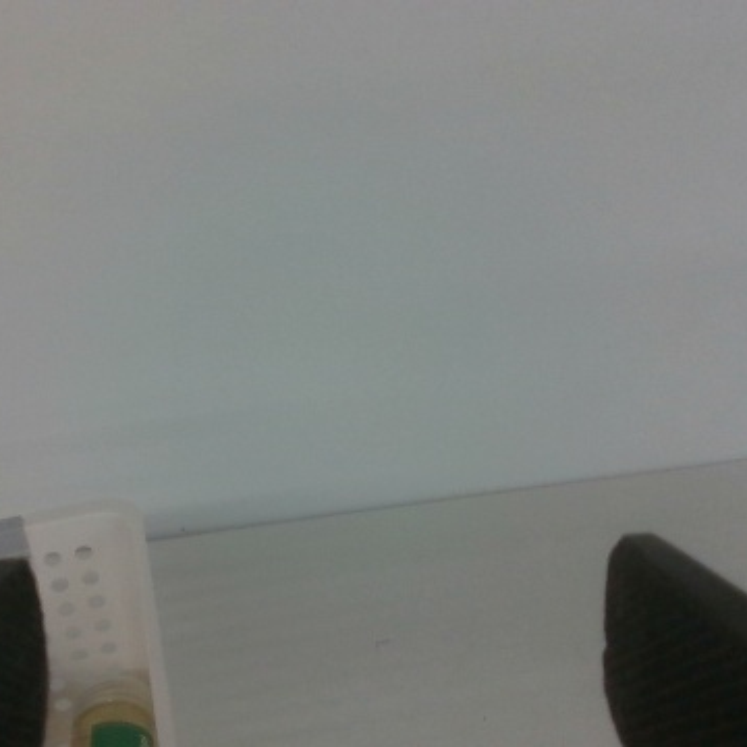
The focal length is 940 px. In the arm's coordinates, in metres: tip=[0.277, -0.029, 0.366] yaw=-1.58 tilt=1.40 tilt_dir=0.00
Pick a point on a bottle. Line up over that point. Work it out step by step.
Bottle: at (123, 692)
Where the gripper would land: below the image
Error right in the image ≈ -0.113 m
Error up in the image ≈ 0.247 m
Image right, in the arm's axes = (cos(yaw), sin(yaw)) = (cos(-1.58), sin(-1.58)) = (-0.009, -1.000)
Image up, in the arm's axes = (-sin(yaw), cos(yaw)) = (1.000, -0.009)
Move = error right × image right + error up × image up = -0.113 × (-0.009, -1.000) + 0.247 × (1.000, -0.009) = (0.248, 0.111) m
Goal = tip + move = (0.277, -0.029) + (0.248, 0.111) = (0.525, 0.082) m
Distance to move = √(0.248² + 0.111²) = 0.272 m
Already lined up (within 0.02 m)? 0.272 ≥ 0.02, so no
